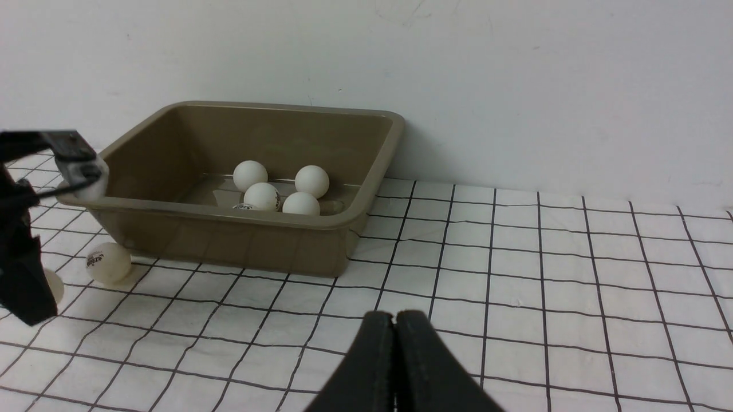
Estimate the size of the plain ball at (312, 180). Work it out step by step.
Physical size: about 3.9 cm
Edges: (297, 174), (328, 186)
Size in the image = sqrt((328 - 297)^2 + (186 - 174)^2) = 33 px
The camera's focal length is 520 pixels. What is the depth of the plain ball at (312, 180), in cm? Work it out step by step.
Depth = focal length * physical size / size in the image = 520 * 3.9 / 33 = 61.5 cm
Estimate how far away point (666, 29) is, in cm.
47.9
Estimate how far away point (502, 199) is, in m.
0.603
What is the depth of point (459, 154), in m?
0.611
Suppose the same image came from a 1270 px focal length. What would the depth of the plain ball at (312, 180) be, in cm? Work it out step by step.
Depth = focal length * physical size / size in the image = 1270 * 3.9 / 33 = 150.1 cm
